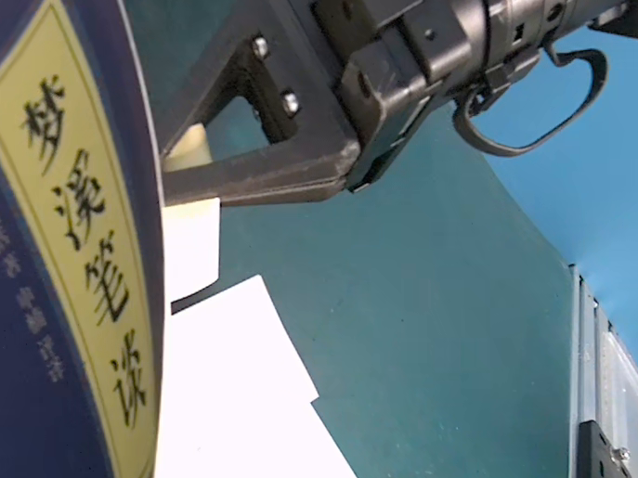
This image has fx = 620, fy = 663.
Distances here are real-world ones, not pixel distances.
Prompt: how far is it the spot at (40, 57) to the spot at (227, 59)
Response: around 12.8 centimetres

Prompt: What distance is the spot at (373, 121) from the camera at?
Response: around 22.2 centimetres

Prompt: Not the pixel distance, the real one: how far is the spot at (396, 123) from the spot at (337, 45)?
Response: around 3.2 centimetres

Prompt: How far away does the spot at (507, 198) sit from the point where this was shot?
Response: around 61.8 centimetres

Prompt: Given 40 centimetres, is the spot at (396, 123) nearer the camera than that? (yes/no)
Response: yes

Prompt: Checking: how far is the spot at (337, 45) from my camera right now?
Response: around 22.7 centimetres

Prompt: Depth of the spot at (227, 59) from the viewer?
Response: around 23.1 centimetres

